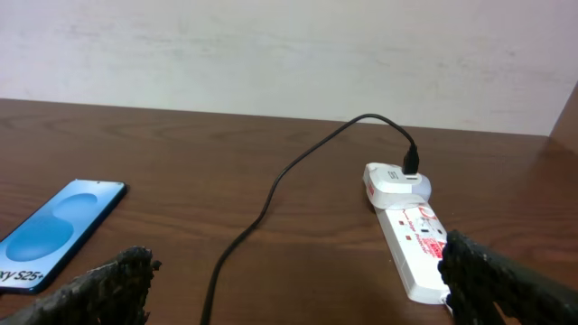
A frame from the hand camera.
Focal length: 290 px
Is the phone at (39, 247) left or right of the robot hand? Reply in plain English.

To line up with the phone at (39, 247), the gripper must shift left.

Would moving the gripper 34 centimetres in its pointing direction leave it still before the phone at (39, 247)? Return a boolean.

False

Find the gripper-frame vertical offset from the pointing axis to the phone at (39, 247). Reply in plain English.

The up/down offset of the phone at (39, 247) from the tool axis, in the gripper's own frame, is 12.3 centimetres down.

